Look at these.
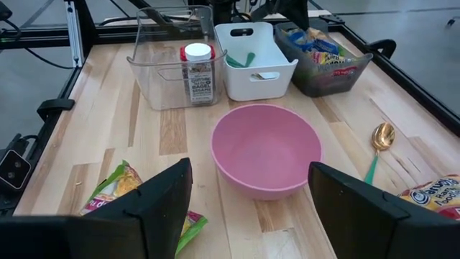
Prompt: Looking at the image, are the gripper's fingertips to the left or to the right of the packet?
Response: left

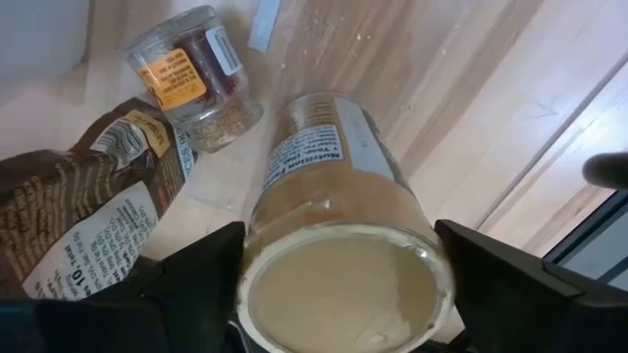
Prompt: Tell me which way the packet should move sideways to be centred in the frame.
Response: right

